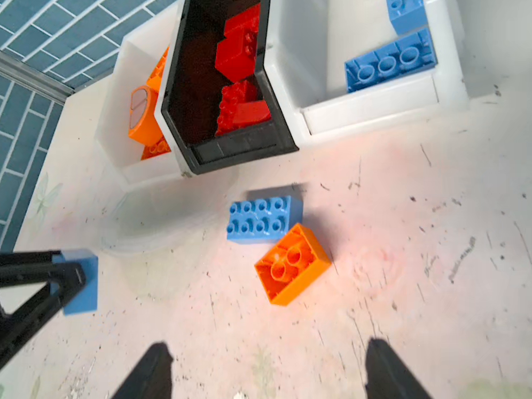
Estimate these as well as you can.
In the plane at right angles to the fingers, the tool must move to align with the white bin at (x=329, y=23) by 7 cm right and 3 cm up.
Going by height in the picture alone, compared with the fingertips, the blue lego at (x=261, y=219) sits higher.
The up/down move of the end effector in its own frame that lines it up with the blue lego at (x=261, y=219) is 9 cm down.
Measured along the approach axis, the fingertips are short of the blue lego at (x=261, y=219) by 18 cm.
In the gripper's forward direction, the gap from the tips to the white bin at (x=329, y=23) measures 30 cm.
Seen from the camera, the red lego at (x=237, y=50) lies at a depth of 38 cm.
